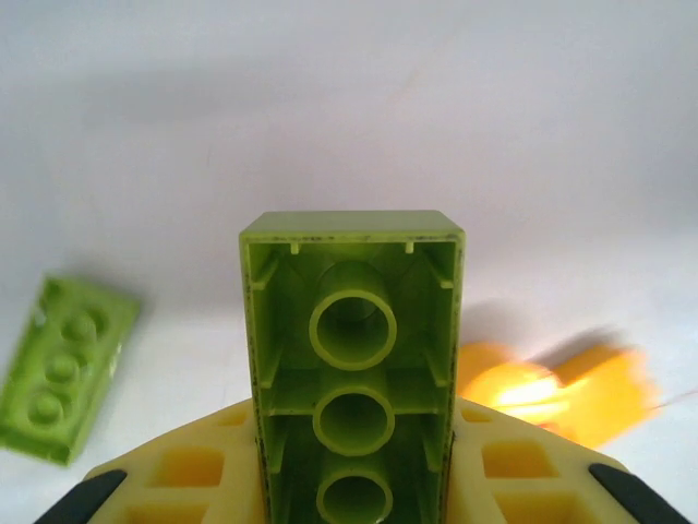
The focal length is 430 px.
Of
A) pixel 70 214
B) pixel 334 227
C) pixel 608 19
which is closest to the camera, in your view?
pixel 334 227

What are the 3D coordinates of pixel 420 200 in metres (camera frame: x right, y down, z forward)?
(0.029, -0.025, 0.177)

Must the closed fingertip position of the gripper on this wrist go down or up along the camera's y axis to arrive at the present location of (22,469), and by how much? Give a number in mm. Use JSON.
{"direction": "down", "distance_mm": 46}

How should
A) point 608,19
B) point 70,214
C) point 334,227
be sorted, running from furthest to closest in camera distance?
1. point 608,19
2. point 70,214
3. point 334,227

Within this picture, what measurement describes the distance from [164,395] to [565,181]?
18.9 cm

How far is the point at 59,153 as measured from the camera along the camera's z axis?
0.160 metres

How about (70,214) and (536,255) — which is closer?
(70,214)

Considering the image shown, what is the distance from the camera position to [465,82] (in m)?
0.177

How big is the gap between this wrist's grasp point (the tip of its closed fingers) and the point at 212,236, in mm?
103

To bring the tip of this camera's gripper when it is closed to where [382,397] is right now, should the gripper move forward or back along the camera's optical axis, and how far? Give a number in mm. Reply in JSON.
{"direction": "back", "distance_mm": 25}

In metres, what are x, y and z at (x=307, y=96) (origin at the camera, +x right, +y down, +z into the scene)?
(-0.017, -0.065, 0.169)

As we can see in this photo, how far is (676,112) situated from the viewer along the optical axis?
18.9cm

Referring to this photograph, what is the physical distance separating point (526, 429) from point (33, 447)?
17.0cm

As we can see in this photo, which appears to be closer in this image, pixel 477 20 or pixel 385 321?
pixel 385 321

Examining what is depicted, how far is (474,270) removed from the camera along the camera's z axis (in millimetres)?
181

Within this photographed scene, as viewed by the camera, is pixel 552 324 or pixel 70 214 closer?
pixel 70 214

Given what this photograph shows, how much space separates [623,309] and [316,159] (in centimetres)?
15.1

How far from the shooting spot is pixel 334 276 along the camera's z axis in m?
0.071

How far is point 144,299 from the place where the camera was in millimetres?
166

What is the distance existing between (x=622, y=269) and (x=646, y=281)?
13 mm

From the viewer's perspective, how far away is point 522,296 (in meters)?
0.185

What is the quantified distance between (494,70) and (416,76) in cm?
3.4

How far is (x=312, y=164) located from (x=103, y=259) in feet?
0.291

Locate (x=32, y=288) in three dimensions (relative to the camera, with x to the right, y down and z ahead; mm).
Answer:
(-121, 10, 161)

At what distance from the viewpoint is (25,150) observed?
0.158 meters

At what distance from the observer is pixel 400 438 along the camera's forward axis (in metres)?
0.075

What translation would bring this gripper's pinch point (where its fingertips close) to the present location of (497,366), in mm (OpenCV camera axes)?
(51, 2, 59)
